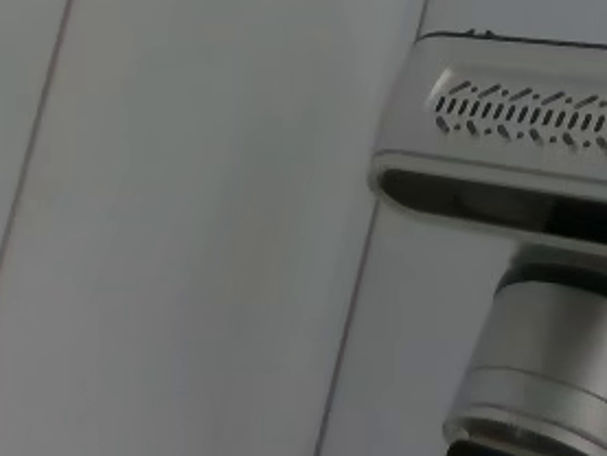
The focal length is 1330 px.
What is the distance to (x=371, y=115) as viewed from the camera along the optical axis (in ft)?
2.972

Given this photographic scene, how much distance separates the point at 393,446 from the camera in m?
0.921

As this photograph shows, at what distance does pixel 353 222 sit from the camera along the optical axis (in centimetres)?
91.6

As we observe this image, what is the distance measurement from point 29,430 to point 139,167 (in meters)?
0.150

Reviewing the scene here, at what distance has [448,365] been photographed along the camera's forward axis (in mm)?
906

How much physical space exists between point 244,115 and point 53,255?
0.556 ft

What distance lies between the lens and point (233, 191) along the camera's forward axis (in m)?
0.796

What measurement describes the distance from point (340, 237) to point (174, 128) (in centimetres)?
20.5

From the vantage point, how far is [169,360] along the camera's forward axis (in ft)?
2.551

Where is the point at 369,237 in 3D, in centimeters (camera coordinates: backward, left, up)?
(-93.5, -4.5, -0.7)

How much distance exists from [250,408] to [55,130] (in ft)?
0.907

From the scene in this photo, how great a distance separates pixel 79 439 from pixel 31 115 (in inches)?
7.40

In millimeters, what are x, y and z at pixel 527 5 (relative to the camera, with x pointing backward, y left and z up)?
(-900, -148, 149)

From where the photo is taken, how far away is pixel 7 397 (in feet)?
2.182

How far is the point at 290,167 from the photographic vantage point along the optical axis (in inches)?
33.11

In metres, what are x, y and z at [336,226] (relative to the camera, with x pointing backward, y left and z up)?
(-0.899, -0.022, 0.001)

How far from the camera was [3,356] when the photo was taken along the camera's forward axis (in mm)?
656
